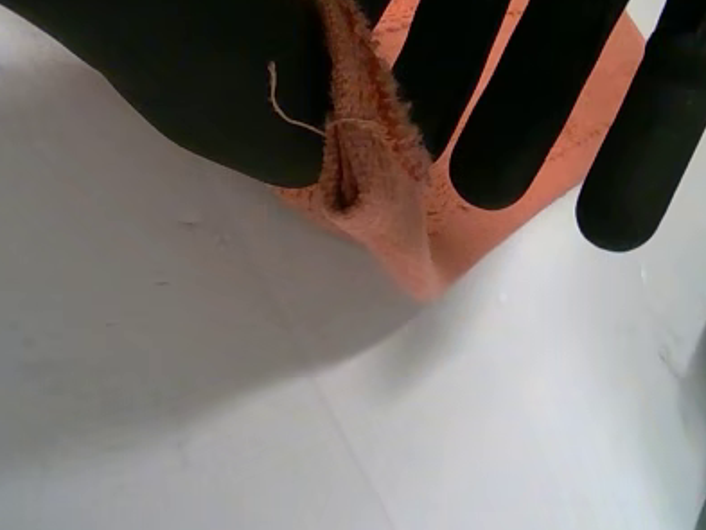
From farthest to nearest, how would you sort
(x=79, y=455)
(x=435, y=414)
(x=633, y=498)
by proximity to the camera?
(x=633, y=498), (x=435, y=414), (x=79, y=455)

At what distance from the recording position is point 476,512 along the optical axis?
0.564ft

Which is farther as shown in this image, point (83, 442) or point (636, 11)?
point (636, 11)

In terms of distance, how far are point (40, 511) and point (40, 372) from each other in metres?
0.022

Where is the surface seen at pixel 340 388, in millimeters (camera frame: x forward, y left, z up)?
(161, 3, -28)

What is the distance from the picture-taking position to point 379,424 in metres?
0.164

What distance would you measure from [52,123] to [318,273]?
65 mm

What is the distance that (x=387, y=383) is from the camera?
0.559 feet

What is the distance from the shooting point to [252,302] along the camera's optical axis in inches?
6.09

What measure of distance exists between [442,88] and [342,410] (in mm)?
73

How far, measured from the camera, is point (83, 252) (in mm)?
136

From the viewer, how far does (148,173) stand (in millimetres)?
151

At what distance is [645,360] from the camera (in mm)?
254

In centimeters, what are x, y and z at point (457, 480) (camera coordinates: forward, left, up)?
(17.2, -2.5, -5.2)

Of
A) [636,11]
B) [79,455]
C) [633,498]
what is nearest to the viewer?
[79,455]

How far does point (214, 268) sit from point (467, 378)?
0.076 m

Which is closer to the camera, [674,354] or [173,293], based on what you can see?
[173,293]

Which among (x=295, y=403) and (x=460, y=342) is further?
(x=460, y=342)

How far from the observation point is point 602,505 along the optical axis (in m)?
0.204

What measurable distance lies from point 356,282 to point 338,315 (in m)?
0.011

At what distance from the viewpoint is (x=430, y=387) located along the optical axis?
17.9 cm

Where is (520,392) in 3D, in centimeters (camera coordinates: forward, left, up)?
(20.1, -4.8, -3.6)
